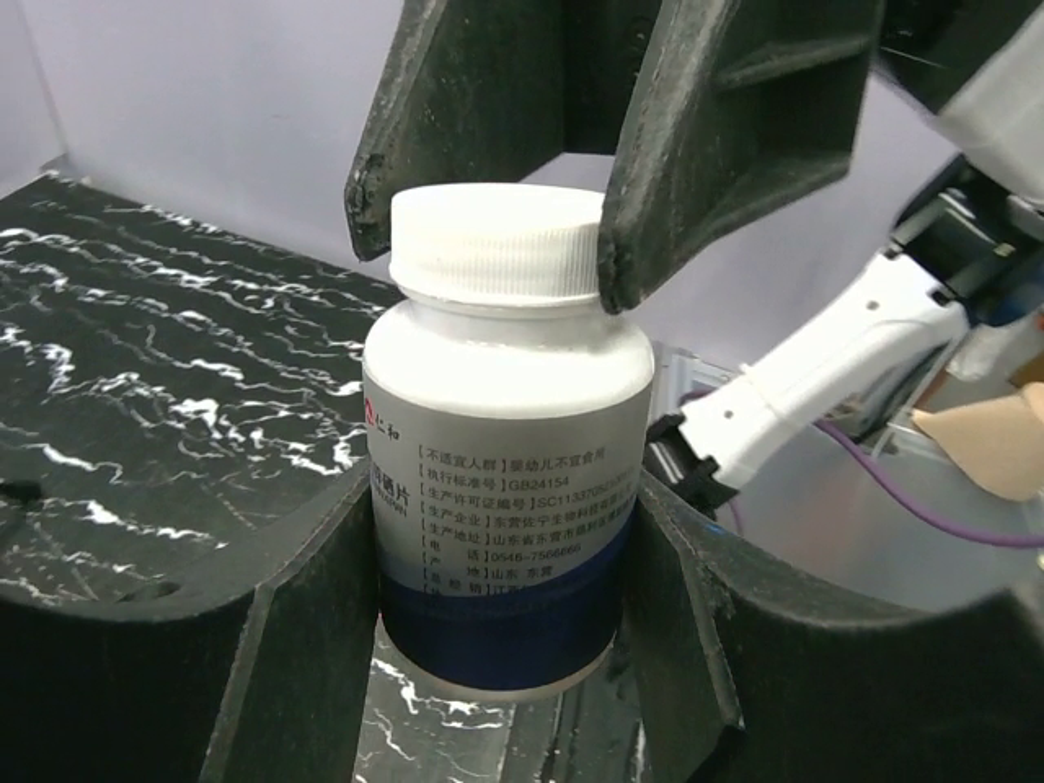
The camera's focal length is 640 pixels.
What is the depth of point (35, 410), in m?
0.554
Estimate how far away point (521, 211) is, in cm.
9.0
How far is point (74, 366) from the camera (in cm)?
59.4
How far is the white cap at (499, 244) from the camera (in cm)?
9.4
